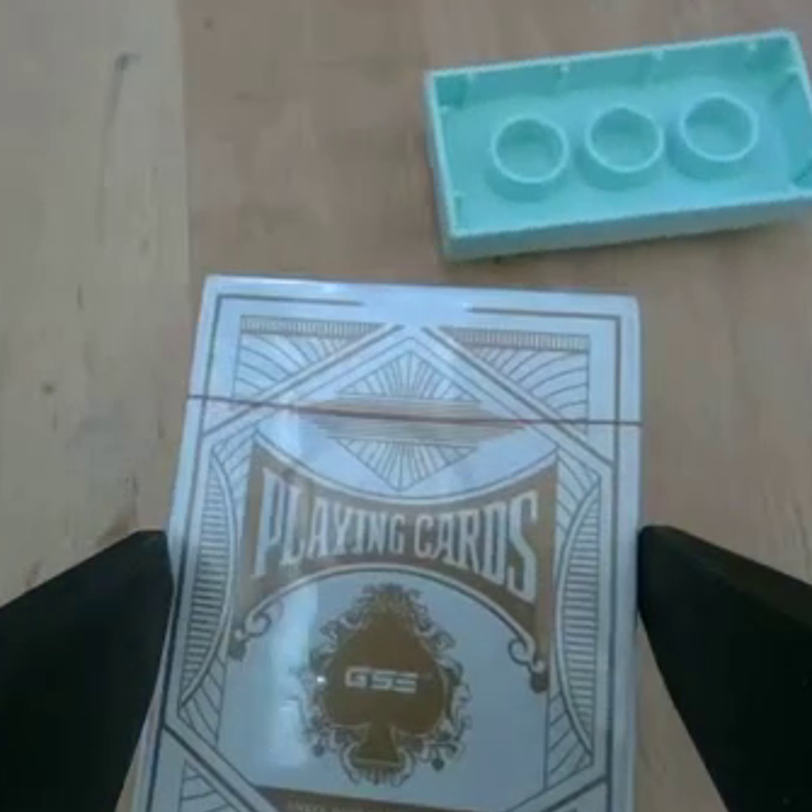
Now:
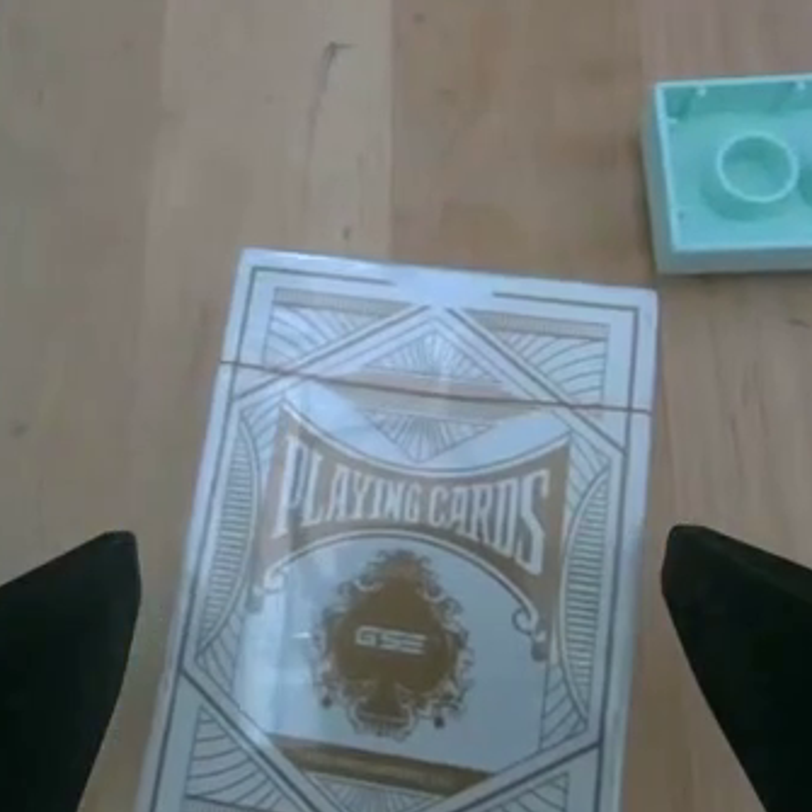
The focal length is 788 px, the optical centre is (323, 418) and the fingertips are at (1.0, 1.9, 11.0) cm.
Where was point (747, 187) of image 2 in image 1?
[525, 169]
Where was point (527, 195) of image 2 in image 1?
[319, 192]
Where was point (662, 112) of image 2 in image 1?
[434, 101]
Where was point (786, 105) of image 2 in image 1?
[555, 86]
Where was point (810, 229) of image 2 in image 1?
[585, 205]
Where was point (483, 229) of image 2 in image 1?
[278, 230]
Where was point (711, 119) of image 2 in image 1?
[487, 105]
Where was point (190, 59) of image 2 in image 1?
out of view
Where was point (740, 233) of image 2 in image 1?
[520, 215]
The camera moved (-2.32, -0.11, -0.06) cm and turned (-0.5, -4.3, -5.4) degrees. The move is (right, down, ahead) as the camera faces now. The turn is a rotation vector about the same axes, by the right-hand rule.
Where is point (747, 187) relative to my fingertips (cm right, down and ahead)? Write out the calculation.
Match in image 1: (525, 169)
Lens distortion: small
With the camera's turn undone = (525, 169) rotated by (0.5, 4.3, 5.4) degrees = (614, 179)
Shift in x = 614 - 747 = -133 px
Pixels from centre = 614 - 323 = 291 px
Depth = (focal length * move right - pixels from centre * move ahead) / shift = (788 * (-2.32) - 291 * (-0.06)) / (-133) = (-1828.16 - (-17.46)) / (-133) = -1810.7 / (-133) = 13.6 cm
Right of the camera = (x - centre x) * depth / focal length = (747 - 323) * 13.6 / 788 = 7.3 cm
Down from the camera = (y - centre y) * depth / focal length = (187 - 418) * 13.6 / 788 = -4.0 cm
From the fingertips = (right, down, depth) - fingertips = (7.3, -4.0, 13.6) - (1.0, 1.9, 11.0) = (6.3, -5.9, 2.6) cm
If I closed now, would that point be between the fingertips? no
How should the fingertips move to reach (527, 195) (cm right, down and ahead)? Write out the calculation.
Match in image 1: (319, 192)
Lens distortion: small
With the camera's turn undone = (319, 192) rotated by (0.5, 4.3, 5.4) degrees = (400, 187)
Shift in x = 400 - 527 = -127 px
Pixels from centre = 400 - 323 = 77 px
Depth = (focal length * move right - pixels from centre * move ahead) / shift = (788 * (-2.32) - 77 * (-0.06)) / (-127) = (-1828.16 - (-4.62)) / (-127) = -1823.54 / (-127) = 14.4 cm
Right of the camera = (x - centre x) * depth / focal length = (527 - 323) * 14.4 / 788 = 3.7 cm
Down from the camera = (y - centre y) * depth / focal length = (195 - 418) * 14.4 / 788 = -4.1 cm
From the fingertips = (right, down, depth) - fingertips = (3.7, -4.1, 14.4) - (1.0, 1.9, 11.0) = (2.7, -6.0, 3.4) cm
If I closed now, would that point be between the fingertips? no
